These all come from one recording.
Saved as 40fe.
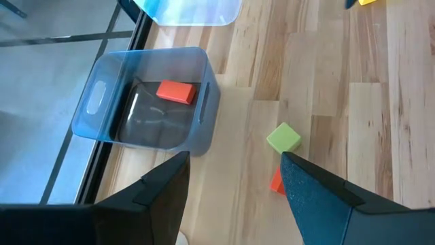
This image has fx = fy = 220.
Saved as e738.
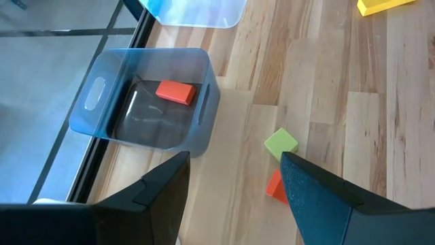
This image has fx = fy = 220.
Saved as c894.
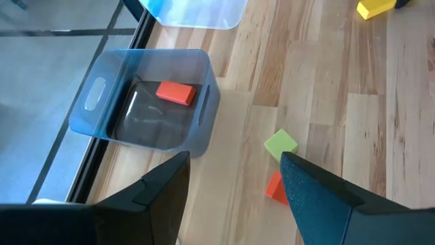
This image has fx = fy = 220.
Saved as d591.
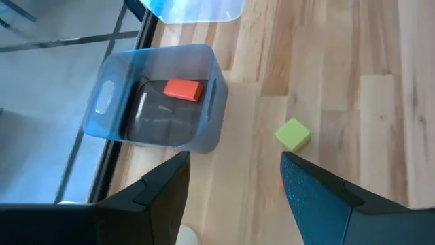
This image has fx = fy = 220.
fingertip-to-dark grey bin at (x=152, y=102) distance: 31.9 centimetres
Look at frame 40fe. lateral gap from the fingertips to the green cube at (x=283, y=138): 6.8 centimetres right
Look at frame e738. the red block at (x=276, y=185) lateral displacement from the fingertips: 5.5 centimetres right
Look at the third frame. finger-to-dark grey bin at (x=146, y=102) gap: 31.8 centimetres
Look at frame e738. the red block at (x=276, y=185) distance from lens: 25.4 centimetres
